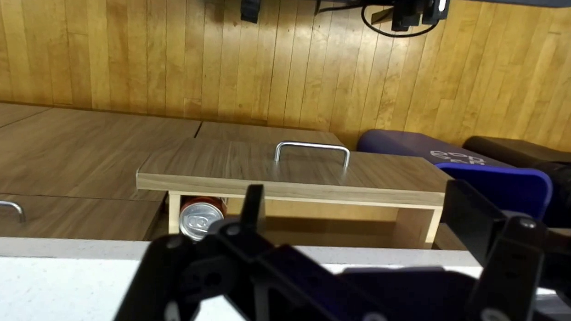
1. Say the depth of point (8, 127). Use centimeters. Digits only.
80
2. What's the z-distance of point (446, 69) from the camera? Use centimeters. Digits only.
117
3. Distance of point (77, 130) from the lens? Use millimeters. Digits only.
840
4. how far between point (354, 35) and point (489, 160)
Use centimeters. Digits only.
57
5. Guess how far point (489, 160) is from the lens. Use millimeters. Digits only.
986
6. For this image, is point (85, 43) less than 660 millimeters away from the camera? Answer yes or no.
No.
